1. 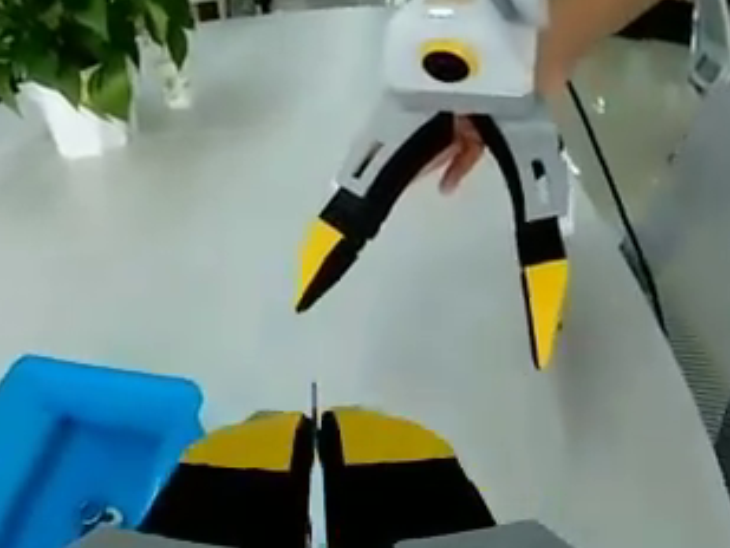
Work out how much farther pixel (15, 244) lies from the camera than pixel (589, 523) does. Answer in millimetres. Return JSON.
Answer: {"estimate_mm": 221}
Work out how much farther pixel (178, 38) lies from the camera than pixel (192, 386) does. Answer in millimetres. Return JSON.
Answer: {"estimate_mm": 344}
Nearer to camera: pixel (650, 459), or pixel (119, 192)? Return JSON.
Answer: {"estimate": "pixel (650, 459)"}
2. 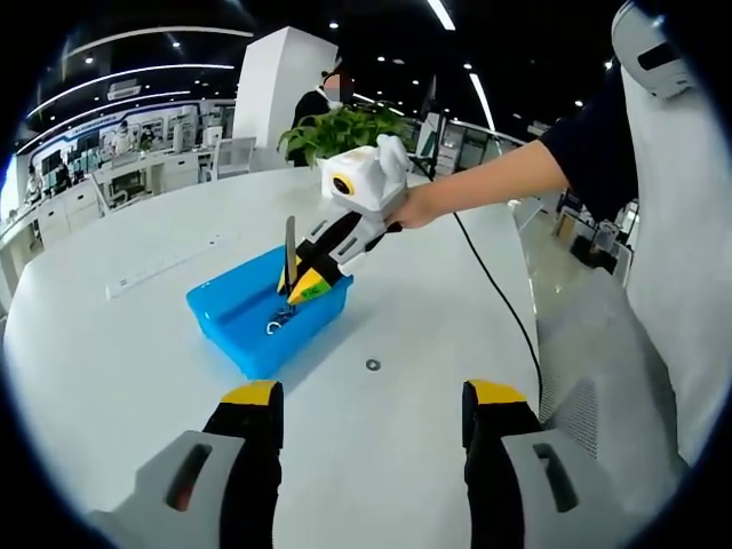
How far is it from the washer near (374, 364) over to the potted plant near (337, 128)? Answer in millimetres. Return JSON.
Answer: {"estimate_mm": 619}
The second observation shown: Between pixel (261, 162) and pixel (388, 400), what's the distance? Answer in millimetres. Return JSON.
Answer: {"estimate_mm": 3136}
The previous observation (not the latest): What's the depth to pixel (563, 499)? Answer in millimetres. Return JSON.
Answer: {"estimate_mm": 224}
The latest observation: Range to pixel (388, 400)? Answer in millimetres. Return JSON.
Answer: {"estimate_mm": 211}
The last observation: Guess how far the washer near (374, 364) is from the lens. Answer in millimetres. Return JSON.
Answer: {"estimate_mm": 247}
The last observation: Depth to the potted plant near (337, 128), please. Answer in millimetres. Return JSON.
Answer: {"estimate_mm": 586}
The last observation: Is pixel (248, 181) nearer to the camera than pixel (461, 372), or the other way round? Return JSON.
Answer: {"estimate": "pixel (461, 372)"}
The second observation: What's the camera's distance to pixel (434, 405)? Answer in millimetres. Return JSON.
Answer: {"estimate_mm": 211}
